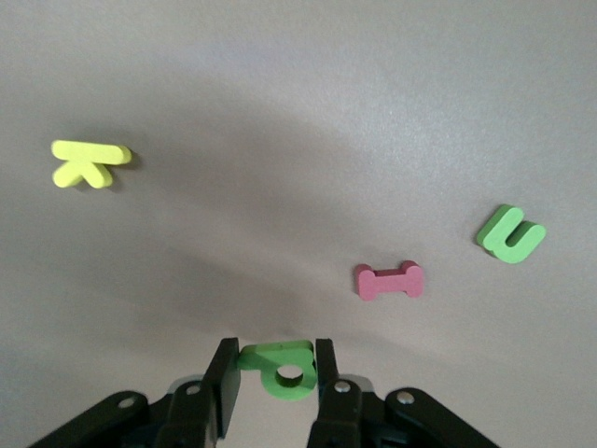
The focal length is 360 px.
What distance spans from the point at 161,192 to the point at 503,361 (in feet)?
0.659

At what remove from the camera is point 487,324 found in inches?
7.48

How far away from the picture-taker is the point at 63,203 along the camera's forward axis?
0.179m

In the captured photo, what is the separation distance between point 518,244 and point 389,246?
0.199ft

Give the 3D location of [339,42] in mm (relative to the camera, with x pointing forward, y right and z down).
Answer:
(160, 17, -82)

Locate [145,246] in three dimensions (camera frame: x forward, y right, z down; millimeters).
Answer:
(183, -79, 11)

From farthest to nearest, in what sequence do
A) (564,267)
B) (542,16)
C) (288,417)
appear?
(288,417), (564,267), (542,16)

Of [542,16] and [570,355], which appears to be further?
[570,355]

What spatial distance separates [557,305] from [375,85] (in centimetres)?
14.7

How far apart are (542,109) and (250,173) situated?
0.456 feet

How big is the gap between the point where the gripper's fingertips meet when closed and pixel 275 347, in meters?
0.013

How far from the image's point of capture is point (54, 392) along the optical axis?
0.670 feet

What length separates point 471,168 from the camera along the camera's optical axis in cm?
17.2

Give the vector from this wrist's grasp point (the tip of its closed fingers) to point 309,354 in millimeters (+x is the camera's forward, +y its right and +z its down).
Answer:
(-14, 14, -6)

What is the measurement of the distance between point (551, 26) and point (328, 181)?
4.66 inches

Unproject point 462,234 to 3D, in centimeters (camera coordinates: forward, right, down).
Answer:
(17.9, 8.1, 0.5)

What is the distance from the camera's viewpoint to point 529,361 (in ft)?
0.638

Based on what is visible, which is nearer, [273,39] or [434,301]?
[273,39]

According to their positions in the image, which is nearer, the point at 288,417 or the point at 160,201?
the point at 160,201

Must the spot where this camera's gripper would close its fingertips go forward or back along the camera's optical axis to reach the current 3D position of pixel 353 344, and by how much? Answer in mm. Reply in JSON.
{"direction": "forward", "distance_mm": 30}

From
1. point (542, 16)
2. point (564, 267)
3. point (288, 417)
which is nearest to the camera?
point (542, 16)

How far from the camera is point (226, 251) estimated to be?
0.183 metres

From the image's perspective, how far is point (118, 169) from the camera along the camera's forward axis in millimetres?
175

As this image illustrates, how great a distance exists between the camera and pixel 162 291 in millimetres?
189

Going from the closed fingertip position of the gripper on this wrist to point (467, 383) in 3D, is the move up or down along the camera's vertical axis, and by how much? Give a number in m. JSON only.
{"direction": "down", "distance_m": 0.028}

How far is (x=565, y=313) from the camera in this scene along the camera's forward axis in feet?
0.616

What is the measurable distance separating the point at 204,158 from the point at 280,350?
9.5 centimetres
